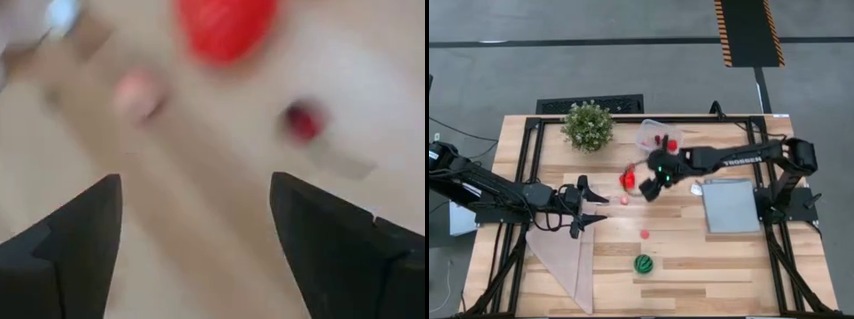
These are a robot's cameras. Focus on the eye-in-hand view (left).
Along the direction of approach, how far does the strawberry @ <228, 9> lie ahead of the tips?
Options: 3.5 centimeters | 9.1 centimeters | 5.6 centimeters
9.1 centimeters
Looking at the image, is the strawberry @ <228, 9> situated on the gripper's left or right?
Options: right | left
right
